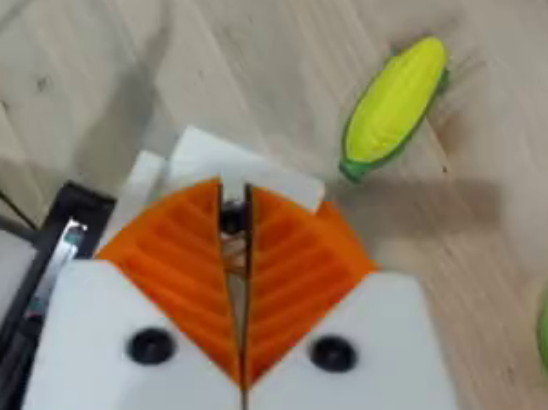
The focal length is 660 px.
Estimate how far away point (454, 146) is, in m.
0.392
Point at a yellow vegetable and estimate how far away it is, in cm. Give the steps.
Position in the image: (391, 104)
Edge pixels: (345, 175), (440, 38)
Apparent span = √((440 - 345)² + (175 - 38)²) = 167 px
Real span ≈ 9.5 cm
Depth = focal length · real span / apparent span = 660 · 9.5 / 167 = 37.5 cm
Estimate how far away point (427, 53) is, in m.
0.372
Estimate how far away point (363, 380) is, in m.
0.129
